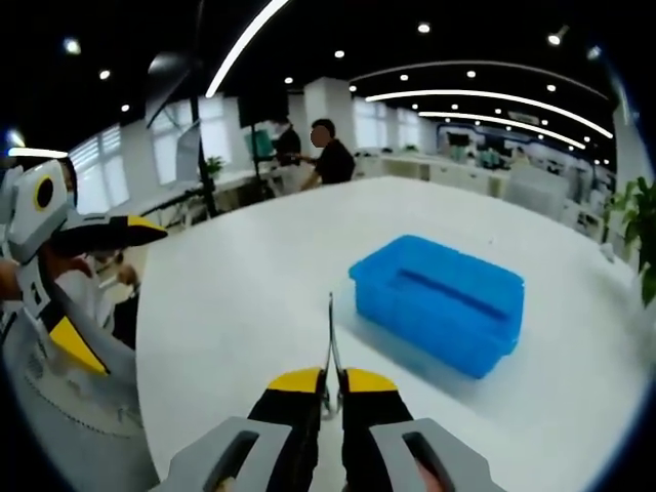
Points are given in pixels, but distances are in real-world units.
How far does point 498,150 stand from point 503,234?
5027 mm

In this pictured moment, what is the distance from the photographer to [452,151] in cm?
395.1

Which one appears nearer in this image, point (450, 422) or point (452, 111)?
point (450, 422)

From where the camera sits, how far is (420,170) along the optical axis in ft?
10.77

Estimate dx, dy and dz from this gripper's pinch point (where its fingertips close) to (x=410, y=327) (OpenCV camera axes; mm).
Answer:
(69, -2, 56)

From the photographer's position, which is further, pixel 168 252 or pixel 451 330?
pixel 168 252

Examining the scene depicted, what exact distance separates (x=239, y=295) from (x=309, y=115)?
4.27 m

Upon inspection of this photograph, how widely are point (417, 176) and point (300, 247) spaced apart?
365.7 cm

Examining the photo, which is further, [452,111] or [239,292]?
[452,111]

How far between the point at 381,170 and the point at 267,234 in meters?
3.01

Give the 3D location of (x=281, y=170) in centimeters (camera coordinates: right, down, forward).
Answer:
(-51.6, -96.5, 210.6)

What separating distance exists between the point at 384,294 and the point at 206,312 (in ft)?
0.73

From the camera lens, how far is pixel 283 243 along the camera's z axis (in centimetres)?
41.2

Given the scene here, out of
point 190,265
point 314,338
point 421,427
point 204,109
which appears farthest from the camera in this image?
point 204,109

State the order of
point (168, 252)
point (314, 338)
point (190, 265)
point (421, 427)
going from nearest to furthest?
point (421, 427)
point (314, 338)
point (190, 265)
point (168, 252)

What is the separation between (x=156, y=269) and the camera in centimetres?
36.4

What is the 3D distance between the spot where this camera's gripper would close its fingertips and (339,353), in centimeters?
7.0

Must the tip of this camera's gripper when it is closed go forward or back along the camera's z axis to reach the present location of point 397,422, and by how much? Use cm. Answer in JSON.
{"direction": "back", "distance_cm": 7.1}

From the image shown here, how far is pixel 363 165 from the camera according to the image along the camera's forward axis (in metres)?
3.03

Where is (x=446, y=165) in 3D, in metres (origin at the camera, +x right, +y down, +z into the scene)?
(1.385, -1.155, 2.143)

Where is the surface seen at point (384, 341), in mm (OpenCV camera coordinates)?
(53, 78, 198)

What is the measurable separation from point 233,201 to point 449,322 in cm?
269.4

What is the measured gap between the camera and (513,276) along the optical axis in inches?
7.12

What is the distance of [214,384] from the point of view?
157mm

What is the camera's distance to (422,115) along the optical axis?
4.51 metres

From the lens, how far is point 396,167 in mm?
3167

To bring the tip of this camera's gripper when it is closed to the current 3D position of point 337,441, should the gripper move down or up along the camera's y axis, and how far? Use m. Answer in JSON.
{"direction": "down", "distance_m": 0.067}
